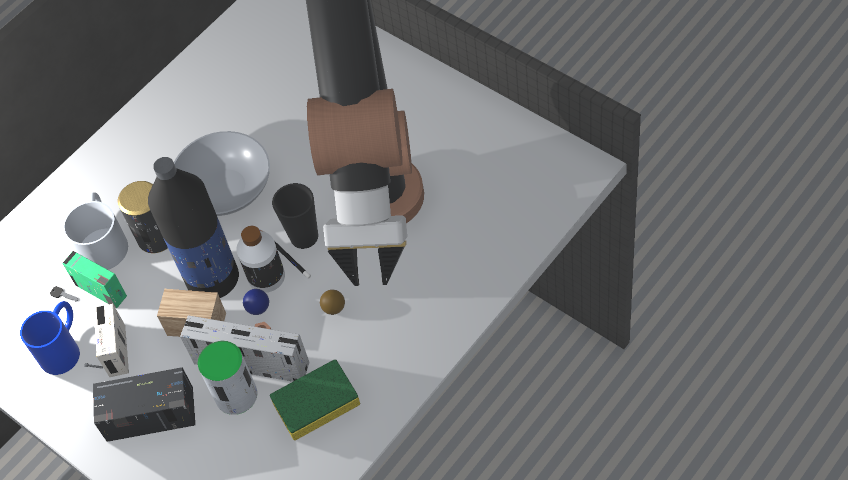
Depth-wise, of the bowl seen at 227,168 and the can seen at 227,377, the nearer is the can.
Depth-wise, of the surface at 367,78 and the mug seen at 51,339, the nearer is the surface at 367,78.
Depth-wise, of the surface at 352,280 and the surface at 41,440, the nearer is the surface at 352,280.
Depth-wise, of the surface at 801,347 and the surface at 532,21, the nearer is the surface at 801,347.
Measured point to point, the surface at 41,440 and the can seen at 227,377 are 0.34 m apart.
